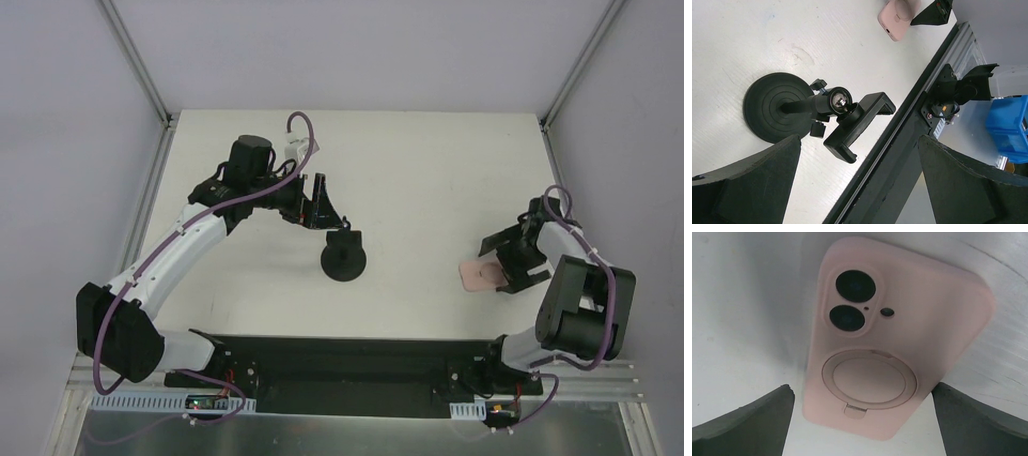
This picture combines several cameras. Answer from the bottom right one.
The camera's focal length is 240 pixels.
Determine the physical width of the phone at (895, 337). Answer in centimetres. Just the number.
7.4
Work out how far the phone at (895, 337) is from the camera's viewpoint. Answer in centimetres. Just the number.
11.5
